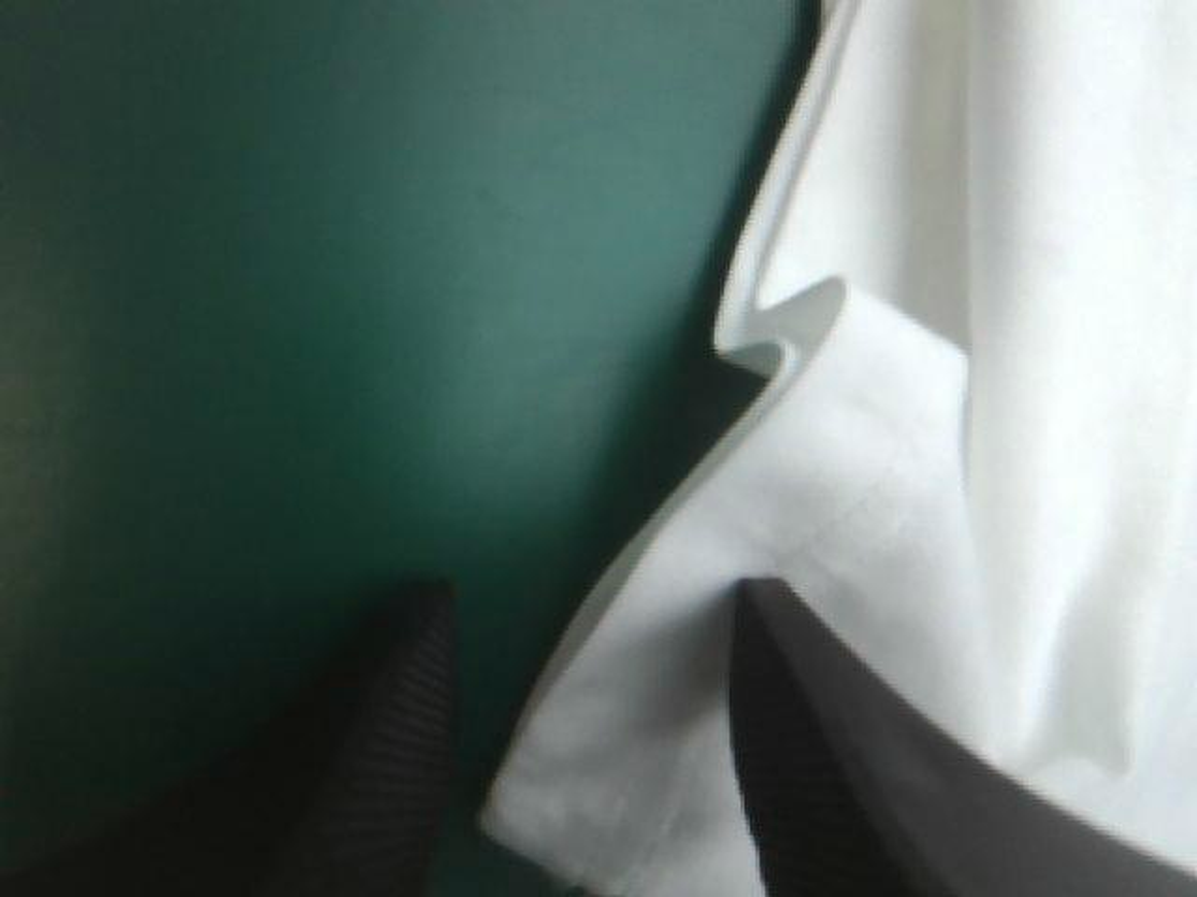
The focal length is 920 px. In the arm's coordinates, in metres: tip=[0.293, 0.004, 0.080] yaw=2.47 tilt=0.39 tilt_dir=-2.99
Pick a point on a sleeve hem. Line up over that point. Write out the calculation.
Sleeve hem: at (634, 750)
Going straight down, the gripper lands at: (603, 645)
Gap right in the image ≈ 0.003 m
Gap up in the image ≈ -0.014 m
Image right, in the arm's axes = (cos(yaw), sin(yaw)) = (cos(2.47), sin(2.47)) = (-0.783, 0.622)
Image up, in the arm's axes = (-sin(yaw), cos(yaw)) = (-0.622, -0.783)
Move = gap right × image right + gap up × image up = 0.003 × (-0.783, 0.622) + (-0.014) × (-0.622, -0.783) = (0.006, 0.013) m
Target = tip + move = (0.293, 0.004) + (0.006, 0.013) = (0.299, 0.017) m
Distance to move = √(0.006² + 0.013²) = 0.014 m
Lined up already (within 0.02 m)? 0.014 < 0.02, so yes
